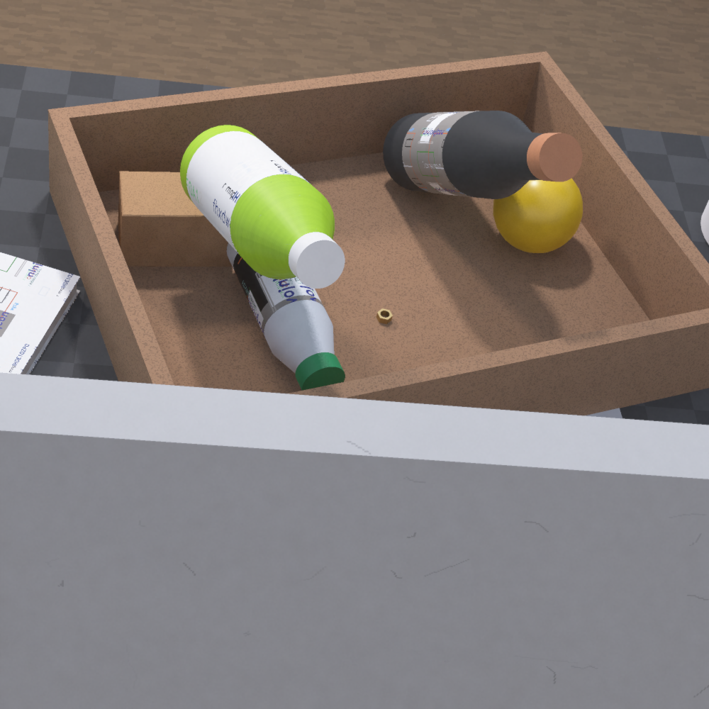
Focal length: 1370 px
How far away does the nut at (385, 313) sit from the point where this was shot, in inches? Tell me briefly.
Answer:
The depth is 38in.
Between the spot at pixel (491, 53) and the ball at (539, 215), which is at greater depth? Tell me briefly.
Answer:
That would be the spot at pixel (491, 53).
Work out which of the spot at pixel (508, 108) and the box at (164, 224) is closer to the camera. Tell me briefly.
Answer:
The box at (164, 224), by the look of it.
Does the bottle at (476, 154) fall at a range of less than 70in from the camera? Reply YES or NO.
Answer:
YES
Need depth of the spot at pixel (678, 335) from the camera. (in inches) Tell me briefly.
Answer:
The camera is 36in from the spot at pixel (678, 335).
depth from camera for the spot at pixel (341, 346)
(in inches) Tell me briefly.
Answer:
Around 37in.
Is the spot at pixel (151, 170) in front of the spot at pixel (122, 67), as seen from the camera? Reply YES or NO.
Answer:
YES
What is the depth value of the spot at pixel (0, 282), in inches? Tell me briefly.
Answer:
36in, roughly.
